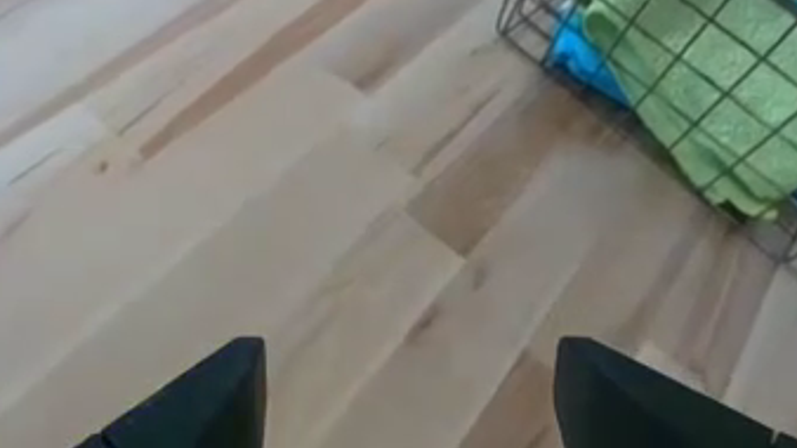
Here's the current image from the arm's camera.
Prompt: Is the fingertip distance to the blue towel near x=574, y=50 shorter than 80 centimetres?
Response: Yes.

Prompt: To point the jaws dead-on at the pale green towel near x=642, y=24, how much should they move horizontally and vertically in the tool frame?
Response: Right 14.3 centimetres and up 2.6 centimetres.

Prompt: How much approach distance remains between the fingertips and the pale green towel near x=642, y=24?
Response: 32.4 centimetres.

